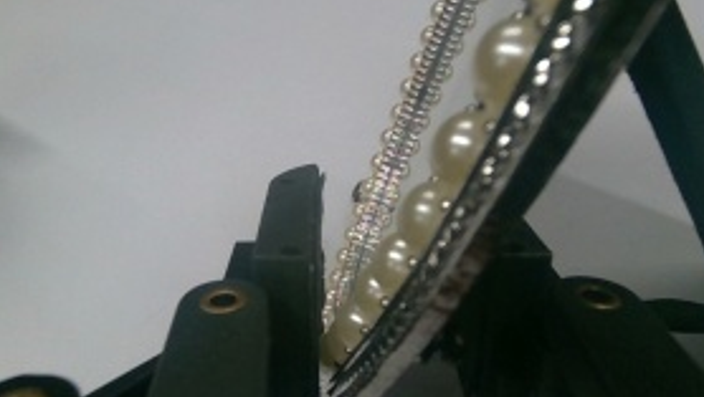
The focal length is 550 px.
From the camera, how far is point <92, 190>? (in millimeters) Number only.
216
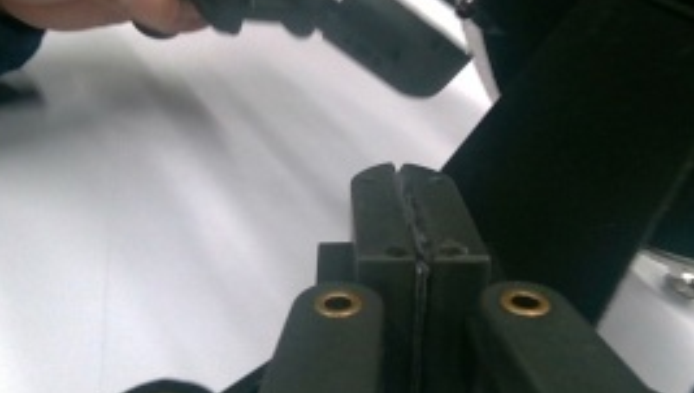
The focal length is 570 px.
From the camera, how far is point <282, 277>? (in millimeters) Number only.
197
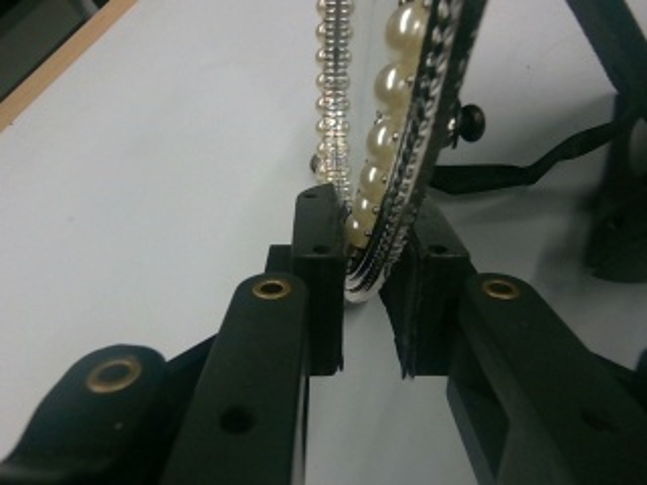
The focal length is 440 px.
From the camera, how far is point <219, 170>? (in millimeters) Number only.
211
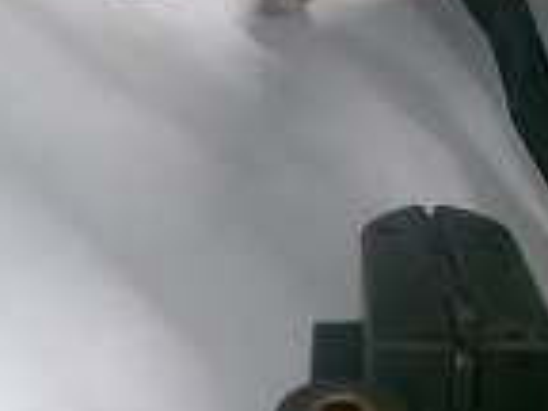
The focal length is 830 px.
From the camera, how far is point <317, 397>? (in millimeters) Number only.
67
